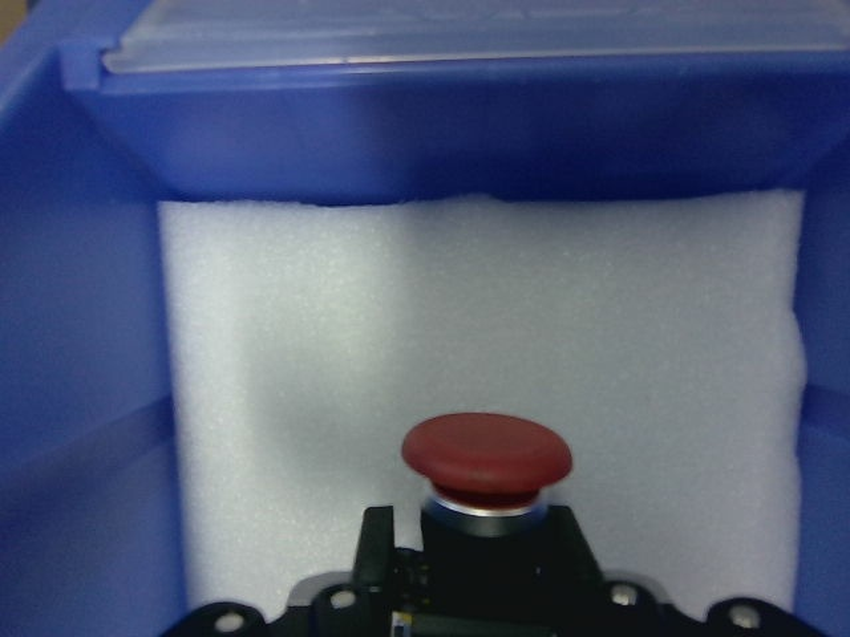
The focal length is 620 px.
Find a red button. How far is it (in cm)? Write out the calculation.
Position in the image: (492, 461)
Opposite edges: (405, 460), (571, 460)
Apparent size = 571 - 405 = 166 px
Physical size ~ 3.8 cm
Depth = focal length * physical size / apparent size = 620 * 3.8 / 166 = 14.2 cm
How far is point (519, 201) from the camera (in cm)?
16.6
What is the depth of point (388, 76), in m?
0.13
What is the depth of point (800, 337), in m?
0.16
